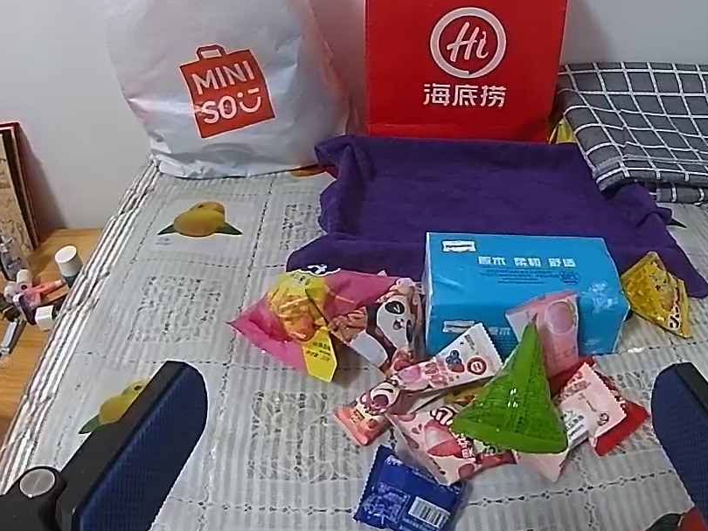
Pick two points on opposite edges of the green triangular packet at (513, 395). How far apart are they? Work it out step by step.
Physical size ≈ 5.6 cm
Edges: (463, 408), (550, 386)
Apparent size = √((550 − 463)² + (408 − 386)²) = 90 px
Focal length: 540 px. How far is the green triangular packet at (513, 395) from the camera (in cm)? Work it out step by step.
Distance from the camera = focal length × physical size / apparent size = 540 × 5.6 / 90 = 33.6 cm
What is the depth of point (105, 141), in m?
0.710
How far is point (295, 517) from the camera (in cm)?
28.7
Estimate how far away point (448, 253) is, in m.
0.423
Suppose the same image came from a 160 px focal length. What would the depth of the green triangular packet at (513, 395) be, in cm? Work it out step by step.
Distance from the camera = focal length × physical size / apparent size = 160 × 5.6 / 90 = 10.0 cm
